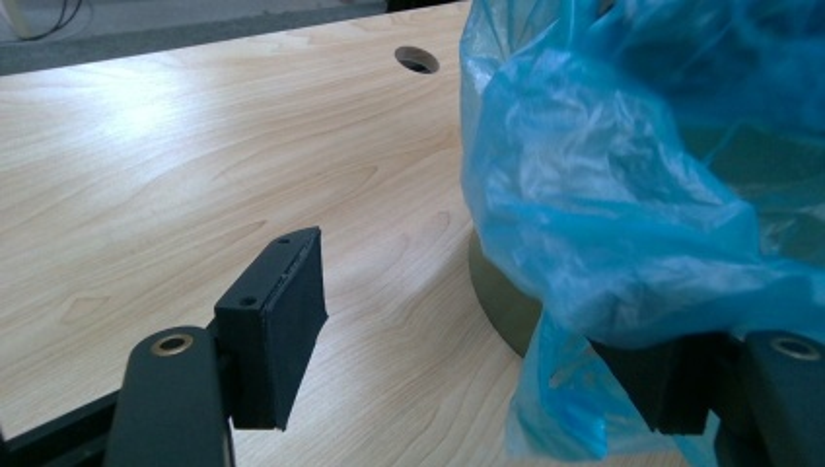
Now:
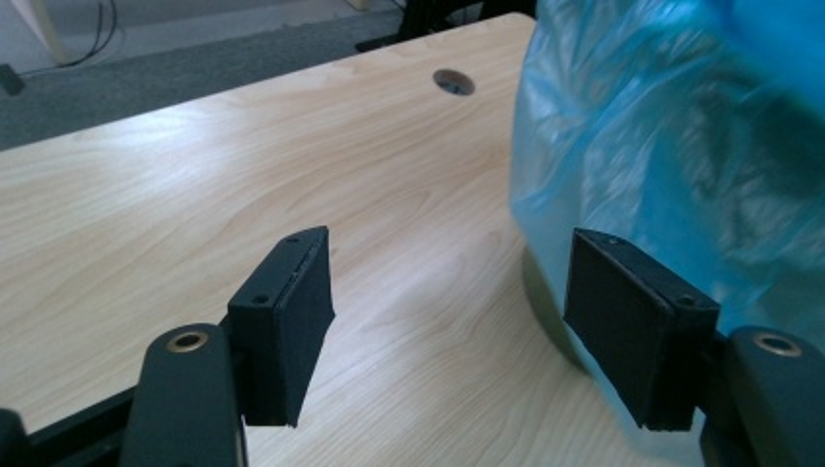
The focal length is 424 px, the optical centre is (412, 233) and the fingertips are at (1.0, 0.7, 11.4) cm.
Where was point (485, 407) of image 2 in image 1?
[415, 396]
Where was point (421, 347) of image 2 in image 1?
[349, 329]
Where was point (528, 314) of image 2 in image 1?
[473, 299]
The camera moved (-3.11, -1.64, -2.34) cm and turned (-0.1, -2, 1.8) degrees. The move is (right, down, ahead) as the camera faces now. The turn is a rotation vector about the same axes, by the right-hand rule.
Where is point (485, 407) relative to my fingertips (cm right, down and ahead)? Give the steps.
Same point in image 1: (415, 396)
Lens distortion: small
With the camera's turn undone = (415, 396) rotated by (0.1, 2, -1.8) degrees = (435, 395)
Shift in x = 435 - 485 = -50 px
Pixels from centre = 435 - 412 = 23 px
Depth = (focal length · move right - pixels from centre · move ahead) / shift = (424 · (-3.11) - 23 · (-2.34)) / (-50) = (-1318.64 - (-53.82)) / (-50) = -1264.82 / (-50) = 25.3 cm
Right of the camera = (x - centre x) · depth / focal length = (485 - 412) · 25.3 / 424 = 4.4 cm
Down from the camera = (y - centre y) · depth / focal length = (407 - 233) · 25.3 / 424 = 10.4 cm
Offset = (right, down, depth) - fingertips = (4.4, 10.4, 25.3) - (1.0, 0.7, 11.4) = (3.4, 9.7, 13.9) cm
Between the fingers? no
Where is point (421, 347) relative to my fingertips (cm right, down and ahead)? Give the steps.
Same point in image 1: (349, 329)
Lens distortion: small
With the camera's turn undone = (349, 329) rotated by (0.1, 2, -1.8) degrees = (367, 329)
Shift in x = 367 - 421 = -54 px
Pixels from centre = 367 - 412 = -45 px
Depth = (focal length · move right - pixels from centre · move ahead) / shift = (424 · (-3.11) - (-45) · (-2.34)) / (-54) = (-1318.64 - 105.3) / (-54) = -1423.94 / (-54) = 26.4 cm
Right of the camera = (x - centre x) · depth / focal length = (421 - 412) · 26.4 / 424 = 0.6 cm
Down from the camera = (y - centre y) · depth / focal length = (347 - 233) · 26.4 / 424 = 7.1 cm
Offset = (right, down, depth) - fingertips = (0.6, 7.1, 26.4) - (1.0, 0.7, 11.4) = (-0.4, 6.4, 15.0) cm
Between the fingers? no
